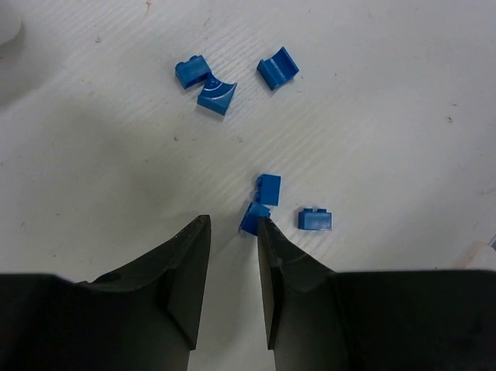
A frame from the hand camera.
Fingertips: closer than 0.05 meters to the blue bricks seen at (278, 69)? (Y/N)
N.
